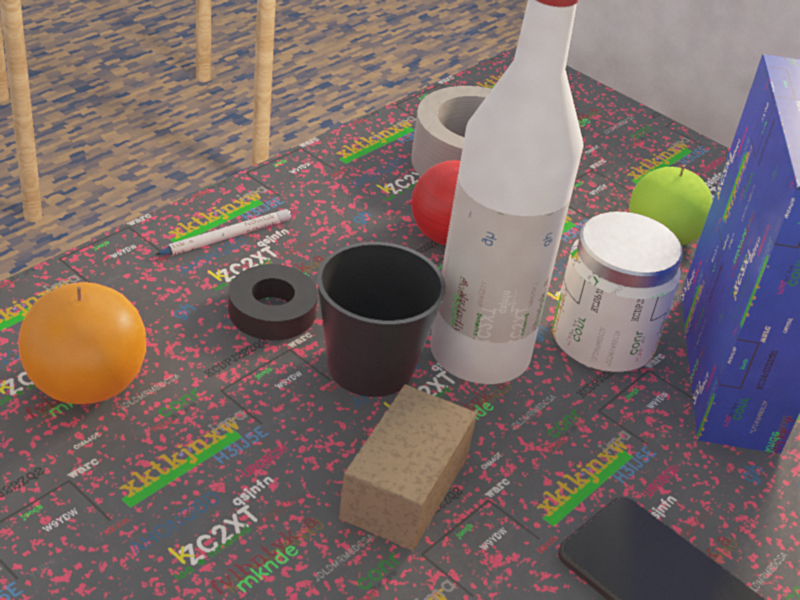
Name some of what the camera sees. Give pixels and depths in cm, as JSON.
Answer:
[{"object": "box", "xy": [751, 276], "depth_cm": 76.6}, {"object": "pen", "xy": [225, 233], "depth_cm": 94.9}]

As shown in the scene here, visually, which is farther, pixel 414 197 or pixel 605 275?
pixel 414 197

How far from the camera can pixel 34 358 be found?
2.489ft

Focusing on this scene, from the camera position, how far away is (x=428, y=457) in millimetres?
739

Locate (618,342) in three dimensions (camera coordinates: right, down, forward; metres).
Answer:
(0.157, 0.031, 0.858)

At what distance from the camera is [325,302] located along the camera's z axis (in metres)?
0.791

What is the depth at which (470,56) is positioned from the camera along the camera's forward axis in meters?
2.520

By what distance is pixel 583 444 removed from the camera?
0.824 metres

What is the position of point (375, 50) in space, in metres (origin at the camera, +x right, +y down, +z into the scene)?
(-0.051, -0.522, 2.495)

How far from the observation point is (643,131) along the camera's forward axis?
1.158 metres

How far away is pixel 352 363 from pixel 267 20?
1159mm

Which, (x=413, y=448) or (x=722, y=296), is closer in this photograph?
(x=413, y=448)

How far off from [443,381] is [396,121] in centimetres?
35.1

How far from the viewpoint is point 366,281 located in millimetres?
853

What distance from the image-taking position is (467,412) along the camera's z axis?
773 millimetres

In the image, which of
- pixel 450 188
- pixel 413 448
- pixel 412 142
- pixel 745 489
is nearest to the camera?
pixel 413 448

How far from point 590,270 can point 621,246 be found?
0.028 metres

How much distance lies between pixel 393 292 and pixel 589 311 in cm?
14.1
